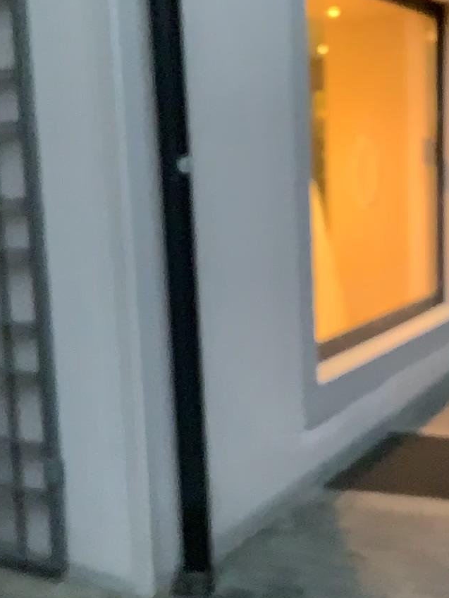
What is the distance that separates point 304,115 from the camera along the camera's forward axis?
4.19 metres

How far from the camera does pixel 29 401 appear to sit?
11.5 ft

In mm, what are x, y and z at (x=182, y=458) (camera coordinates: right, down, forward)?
(-119, 466, 3303)

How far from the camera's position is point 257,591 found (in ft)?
10.8

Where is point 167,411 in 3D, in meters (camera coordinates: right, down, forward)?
(-0.16, 0.32, 3.19)

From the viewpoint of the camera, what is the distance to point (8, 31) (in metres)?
3.37

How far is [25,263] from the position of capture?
3446 mm

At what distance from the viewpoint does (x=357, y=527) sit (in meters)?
3.78

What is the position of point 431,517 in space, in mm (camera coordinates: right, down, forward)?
(706, 745, 3841)

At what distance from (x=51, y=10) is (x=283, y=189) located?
3.75 feet

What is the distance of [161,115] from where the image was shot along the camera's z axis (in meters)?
3.18

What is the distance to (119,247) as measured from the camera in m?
3.12

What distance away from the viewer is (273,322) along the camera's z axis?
3.93 meters
